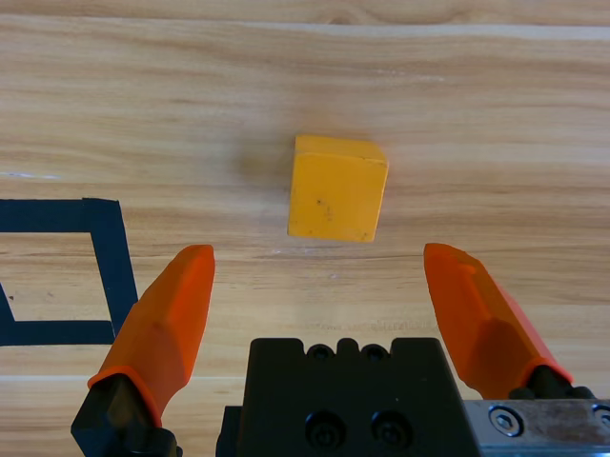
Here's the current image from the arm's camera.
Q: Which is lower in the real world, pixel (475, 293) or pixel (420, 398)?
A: Pixel (475, 293).
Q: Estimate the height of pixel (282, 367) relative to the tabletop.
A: About 13.7 cm.
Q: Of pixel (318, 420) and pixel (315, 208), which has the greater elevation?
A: Pixel (318, 420).
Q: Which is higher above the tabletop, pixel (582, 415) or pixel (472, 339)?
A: Pixel (582, 415).
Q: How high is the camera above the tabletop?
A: About 19.4 cm.
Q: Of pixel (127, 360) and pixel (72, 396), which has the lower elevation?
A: Pixel (72, 396).
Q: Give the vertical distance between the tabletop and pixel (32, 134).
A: About 0.0 cm.
